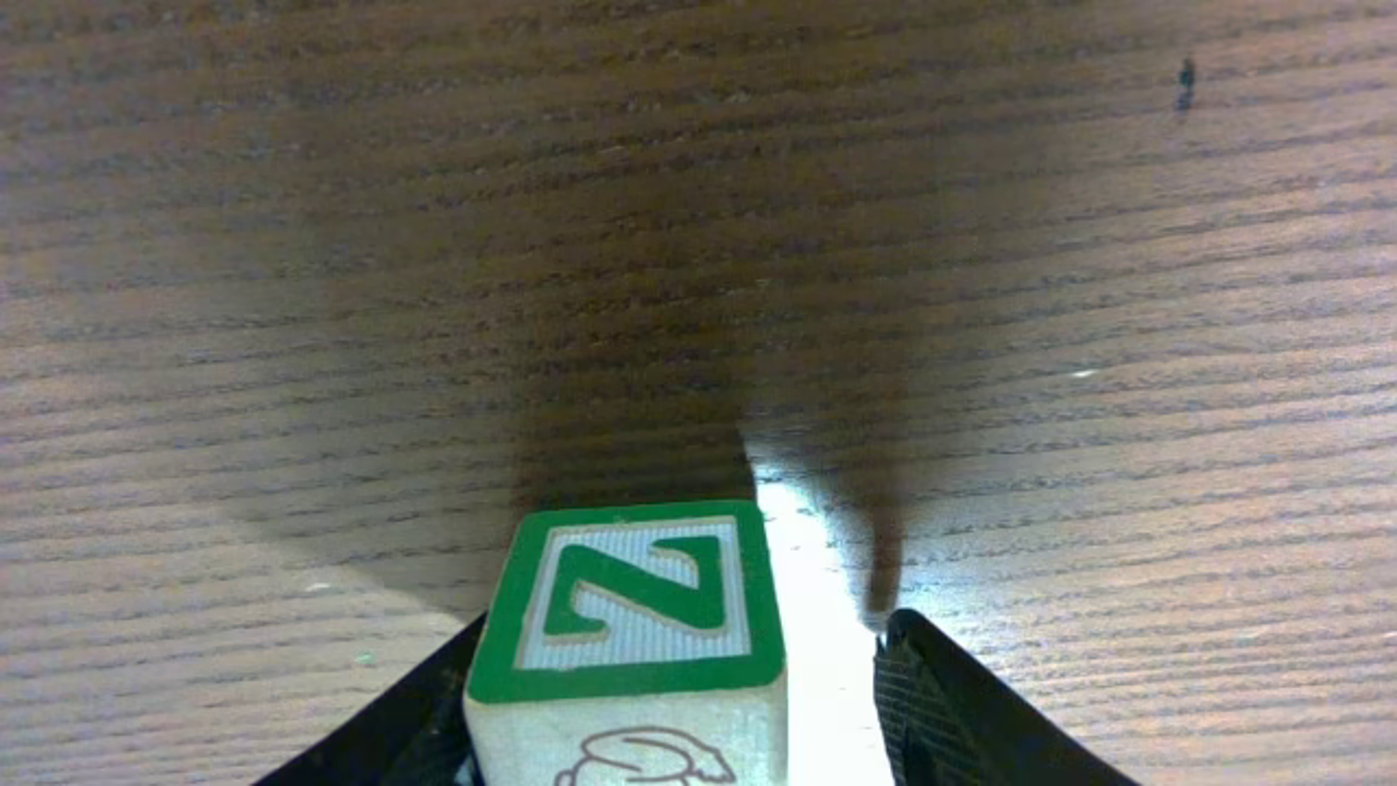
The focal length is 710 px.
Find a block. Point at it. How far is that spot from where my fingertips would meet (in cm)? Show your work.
Where the fingertips would meet: at (696, 645), depth ~ 9.5 cm
Block: at (627, 669), depth ~ 6.6 cm
Ahead = object depth - fingertip depth = 6.6 - 9.5 = -2.9 cm
Right of the fingertips ~ -0.6 cm
Down from the fingertips ~ -0.8 cm
Total distance = sqrt(ahead**2 + right**2 + down**2) = sqrt((-2.9)**2 + (-0.6)**2 + (-0.8)**2) = 3.1 cm
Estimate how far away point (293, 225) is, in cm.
7.3
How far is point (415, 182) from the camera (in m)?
0.072
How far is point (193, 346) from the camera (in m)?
0.079
